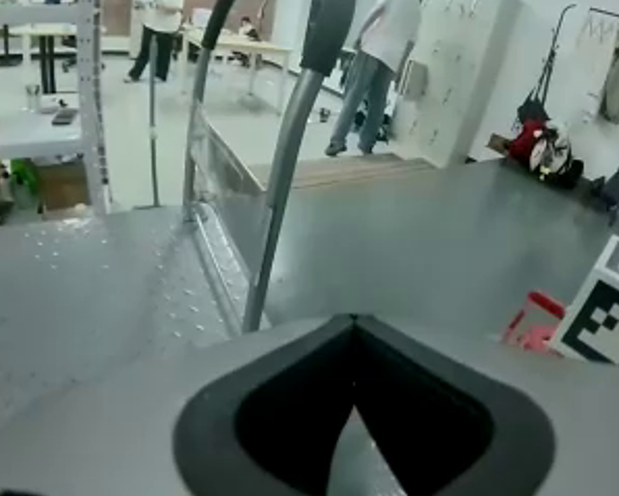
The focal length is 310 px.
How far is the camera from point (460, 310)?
98.2cm

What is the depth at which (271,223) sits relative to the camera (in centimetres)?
39.6

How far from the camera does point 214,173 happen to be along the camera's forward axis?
0.586 meters

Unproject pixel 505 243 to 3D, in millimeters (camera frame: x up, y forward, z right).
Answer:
(-18, 1304, 892)

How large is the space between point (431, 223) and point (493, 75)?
2160 millimetres

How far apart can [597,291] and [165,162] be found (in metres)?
2.388

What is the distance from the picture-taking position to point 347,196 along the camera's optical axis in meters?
1.454

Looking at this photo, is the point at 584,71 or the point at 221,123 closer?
the point at 584,71

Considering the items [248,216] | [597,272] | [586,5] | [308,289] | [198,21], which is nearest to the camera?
[597,272]

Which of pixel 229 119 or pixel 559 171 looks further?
pixel 229 119

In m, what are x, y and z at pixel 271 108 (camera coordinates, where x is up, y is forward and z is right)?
(1.592, 3.410, -0.478)

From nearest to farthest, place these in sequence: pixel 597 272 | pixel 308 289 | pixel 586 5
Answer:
pixel 597 272 < pixel 308 289 < pixel 586 5

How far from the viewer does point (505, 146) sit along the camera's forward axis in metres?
2.470

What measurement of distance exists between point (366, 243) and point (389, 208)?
1.002ft

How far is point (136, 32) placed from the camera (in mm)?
3891

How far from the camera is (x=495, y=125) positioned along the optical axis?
8.629 ft

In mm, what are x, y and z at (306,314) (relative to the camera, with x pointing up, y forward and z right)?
(-189, 921, -10)

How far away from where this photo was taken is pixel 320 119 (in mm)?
3365

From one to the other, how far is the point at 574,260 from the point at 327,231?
119.9 centimetres

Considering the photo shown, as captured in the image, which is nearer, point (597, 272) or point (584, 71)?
point (597, 272)

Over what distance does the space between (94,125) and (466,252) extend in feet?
4.784

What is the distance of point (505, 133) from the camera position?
8.411 ft

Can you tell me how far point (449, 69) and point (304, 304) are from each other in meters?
2.696
